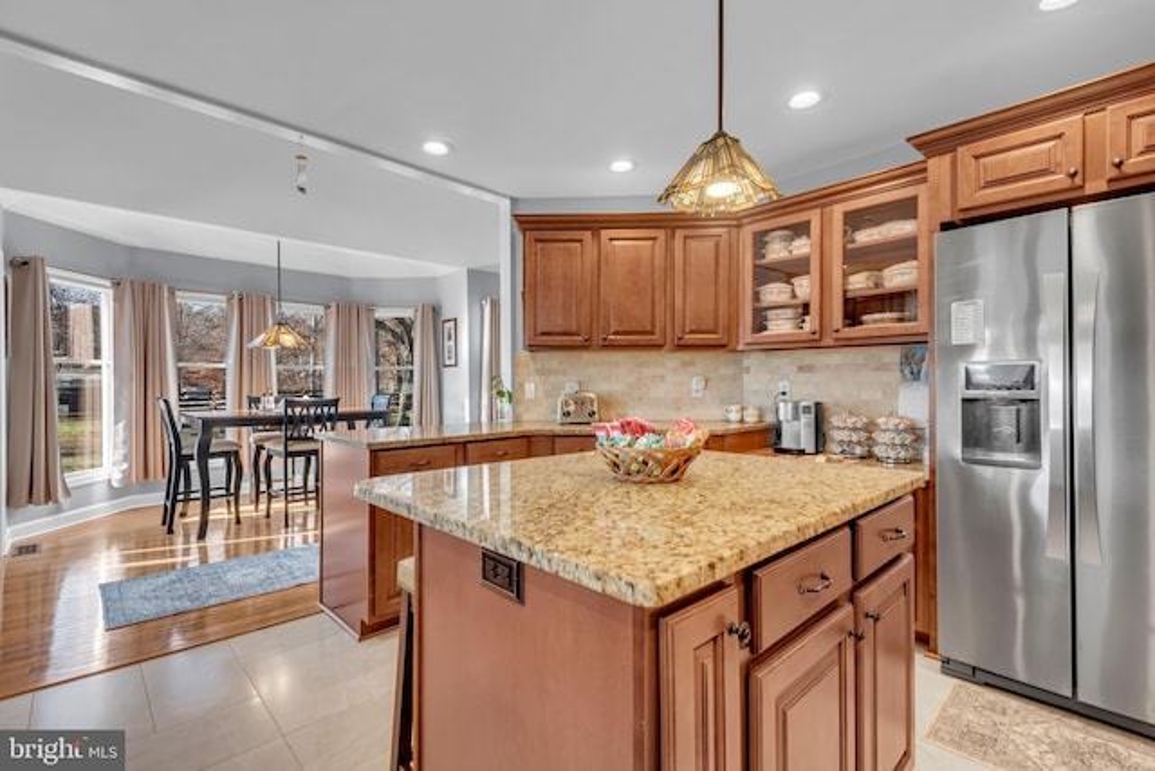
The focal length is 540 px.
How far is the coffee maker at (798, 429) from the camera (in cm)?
317.2
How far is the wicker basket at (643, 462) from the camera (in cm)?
139.6
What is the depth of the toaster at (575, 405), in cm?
360.9
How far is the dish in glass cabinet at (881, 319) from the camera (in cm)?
277.7
